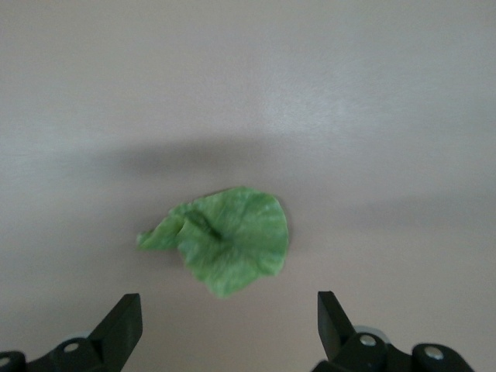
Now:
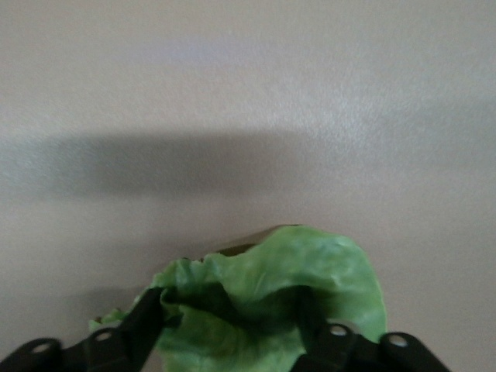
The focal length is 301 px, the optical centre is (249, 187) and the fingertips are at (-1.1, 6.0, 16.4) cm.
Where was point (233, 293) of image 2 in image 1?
[209, 215]
